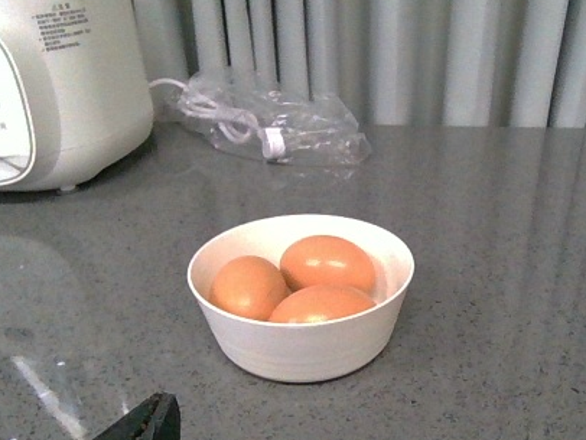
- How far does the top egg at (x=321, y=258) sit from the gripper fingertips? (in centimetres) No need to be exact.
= 23
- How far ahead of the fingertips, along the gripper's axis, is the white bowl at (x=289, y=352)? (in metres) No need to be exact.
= 0.14
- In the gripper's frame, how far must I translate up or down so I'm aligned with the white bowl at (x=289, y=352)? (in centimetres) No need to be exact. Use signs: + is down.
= 9
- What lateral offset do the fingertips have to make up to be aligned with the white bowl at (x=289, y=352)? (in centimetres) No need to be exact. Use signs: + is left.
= 4
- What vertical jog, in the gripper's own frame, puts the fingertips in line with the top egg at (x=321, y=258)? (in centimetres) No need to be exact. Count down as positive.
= 8
